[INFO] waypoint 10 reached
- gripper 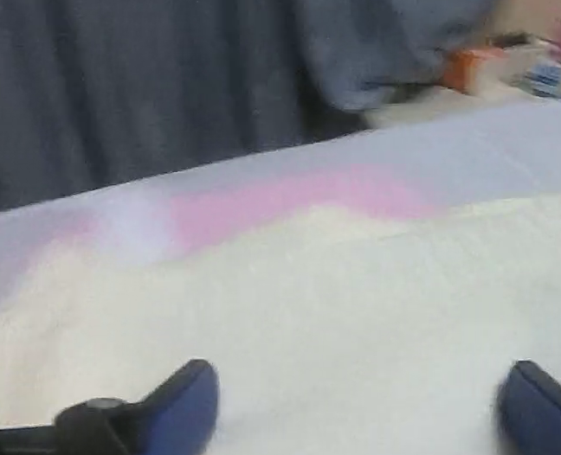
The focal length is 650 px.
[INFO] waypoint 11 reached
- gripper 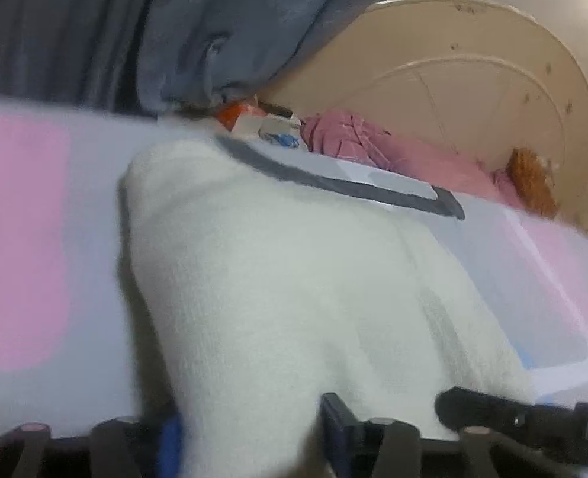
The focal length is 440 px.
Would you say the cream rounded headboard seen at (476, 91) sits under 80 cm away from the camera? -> no
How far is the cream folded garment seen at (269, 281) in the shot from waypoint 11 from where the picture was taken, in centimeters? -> about 16.0 cm
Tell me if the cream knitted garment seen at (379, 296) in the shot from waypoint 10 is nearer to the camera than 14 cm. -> no
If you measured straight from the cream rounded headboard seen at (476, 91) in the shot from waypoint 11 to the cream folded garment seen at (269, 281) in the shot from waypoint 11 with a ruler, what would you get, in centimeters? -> about 144.7 cm
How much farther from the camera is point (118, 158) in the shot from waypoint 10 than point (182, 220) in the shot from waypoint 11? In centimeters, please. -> 91.6 cm
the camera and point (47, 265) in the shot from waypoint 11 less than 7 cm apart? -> no
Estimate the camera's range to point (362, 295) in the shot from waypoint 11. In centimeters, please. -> about 18.6 cm
